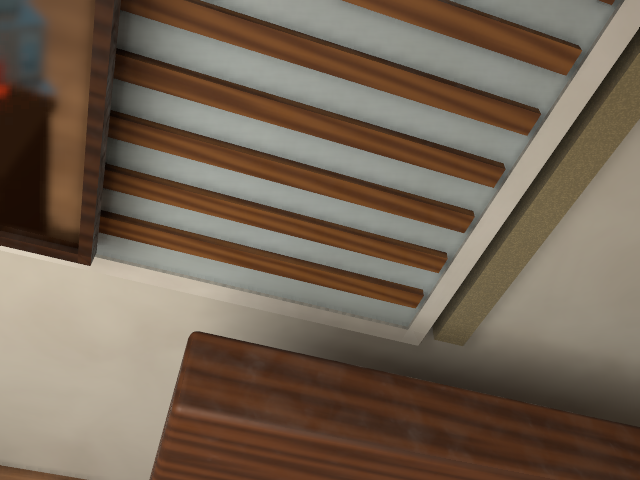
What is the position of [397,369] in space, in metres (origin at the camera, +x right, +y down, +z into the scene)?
(0.217, 0.363, 1.688)

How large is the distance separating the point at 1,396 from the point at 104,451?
39.7cm

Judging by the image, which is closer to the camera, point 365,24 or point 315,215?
point 365,24

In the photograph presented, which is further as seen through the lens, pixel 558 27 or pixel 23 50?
pixel 558 27

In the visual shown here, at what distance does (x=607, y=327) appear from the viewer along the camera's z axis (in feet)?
5.070

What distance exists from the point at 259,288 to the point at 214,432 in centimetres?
54.3

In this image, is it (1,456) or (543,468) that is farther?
(1,456)

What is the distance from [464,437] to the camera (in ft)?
3.337

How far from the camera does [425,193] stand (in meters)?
1.238

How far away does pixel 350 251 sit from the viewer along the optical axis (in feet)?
4.436

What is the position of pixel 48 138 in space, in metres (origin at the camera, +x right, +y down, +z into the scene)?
(-0.455, -0.170, 1.009)

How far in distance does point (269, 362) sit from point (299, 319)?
55.3 cm

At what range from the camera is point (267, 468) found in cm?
100.0

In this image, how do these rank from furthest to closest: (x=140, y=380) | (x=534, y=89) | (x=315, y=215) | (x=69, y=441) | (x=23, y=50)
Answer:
(x=69, y=441)
(x=140, y=380)
(x=315, y=215)
(x=534, y=89)
(x=23, y=50)

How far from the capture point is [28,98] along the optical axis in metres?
0.960

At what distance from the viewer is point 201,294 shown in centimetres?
144.5

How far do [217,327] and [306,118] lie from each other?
2.312 feet

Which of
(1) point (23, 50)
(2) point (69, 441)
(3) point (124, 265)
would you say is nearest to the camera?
(1) point (23, 50)

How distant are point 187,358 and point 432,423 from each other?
1.389 feet

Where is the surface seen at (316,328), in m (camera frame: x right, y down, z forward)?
(-0.009, 0.232, 1.578)

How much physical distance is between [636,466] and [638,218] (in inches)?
20.37

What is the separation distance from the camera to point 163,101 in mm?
1111

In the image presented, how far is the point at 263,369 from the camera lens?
989 millimetres
